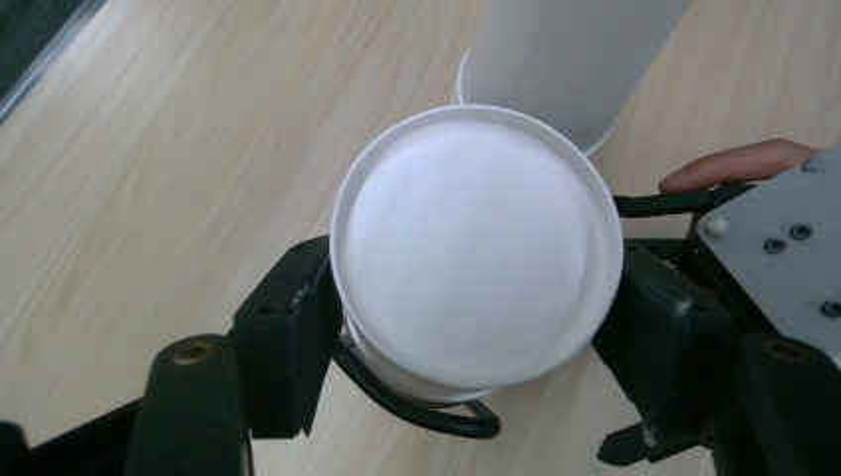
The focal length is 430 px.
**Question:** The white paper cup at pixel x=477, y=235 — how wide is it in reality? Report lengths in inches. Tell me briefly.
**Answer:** The physical width of the white paper cup at pixel x=477, y=235 comes out to 2.1 inches.

